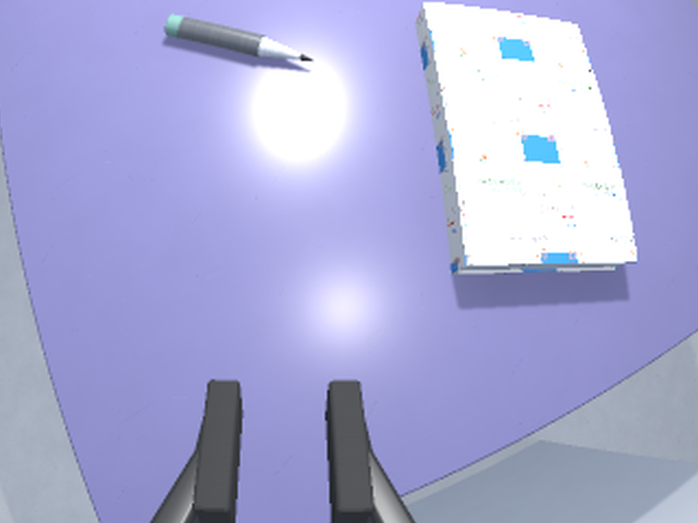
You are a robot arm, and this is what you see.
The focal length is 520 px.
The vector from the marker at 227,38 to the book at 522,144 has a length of 22.0 cm.
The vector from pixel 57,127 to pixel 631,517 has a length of 87.7 cm.
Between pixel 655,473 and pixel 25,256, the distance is 95.8 cm.
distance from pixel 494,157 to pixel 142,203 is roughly 23.5 cm
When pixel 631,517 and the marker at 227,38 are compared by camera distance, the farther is pixel 631,517.
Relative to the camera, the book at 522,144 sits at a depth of 34.1 cm.
